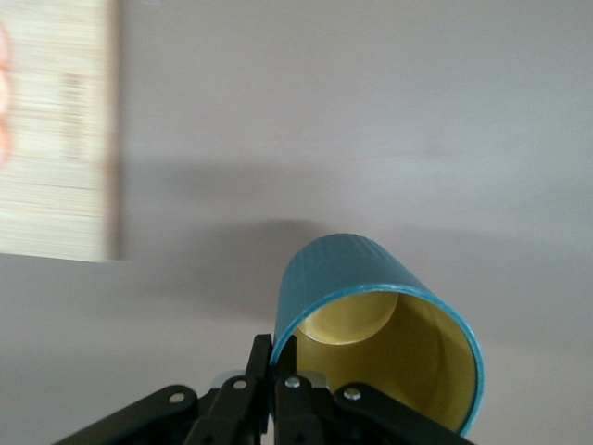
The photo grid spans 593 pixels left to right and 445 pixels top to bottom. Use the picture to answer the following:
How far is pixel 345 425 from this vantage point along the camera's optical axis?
0.348 ft

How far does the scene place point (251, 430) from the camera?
10.7 centimetres

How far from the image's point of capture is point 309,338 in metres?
0.221

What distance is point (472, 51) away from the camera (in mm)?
280

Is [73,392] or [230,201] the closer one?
[230,201]

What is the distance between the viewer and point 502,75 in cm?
28.1

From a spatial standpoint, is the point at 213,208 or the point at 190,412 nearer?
the point at 190,412

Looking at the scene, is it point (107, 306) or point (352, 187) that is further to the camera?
point (107, 306)

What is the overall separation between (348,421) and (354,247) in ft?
0.320

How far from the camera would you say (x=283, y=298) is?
0.163 meters

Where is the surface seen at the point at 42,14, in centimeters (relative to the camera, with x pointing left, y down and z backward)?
(20.2, -16.5, -28.0)

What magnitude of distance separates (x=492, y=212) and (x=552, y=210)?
0.159 ft

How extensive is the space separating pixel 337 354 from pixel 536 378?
0.712ft

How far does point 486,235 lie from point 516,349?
105 millimetres

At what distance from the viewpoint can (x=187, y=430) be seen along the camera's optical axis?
106 mm

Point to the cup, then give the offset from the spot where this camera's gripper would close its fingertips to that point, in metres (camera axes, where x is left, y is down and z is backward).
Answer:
(342, 264), offset (-0.030, -0.042, 0.007)

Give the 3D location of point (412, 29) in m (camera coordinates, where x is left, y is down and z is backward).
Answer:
(-0.090, -0.154, -0.280)

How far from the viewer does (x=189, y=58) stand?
0.965 feet
